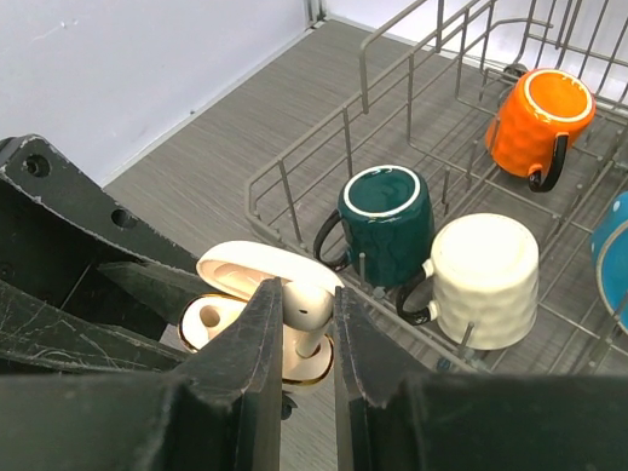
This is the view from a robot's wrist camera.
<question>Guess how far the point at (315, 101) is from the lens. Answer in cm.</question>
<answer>About 70.3cm.</answer>
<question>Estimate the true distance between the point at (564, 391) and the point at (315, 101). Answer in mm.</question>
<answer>About 702mm.</answer>
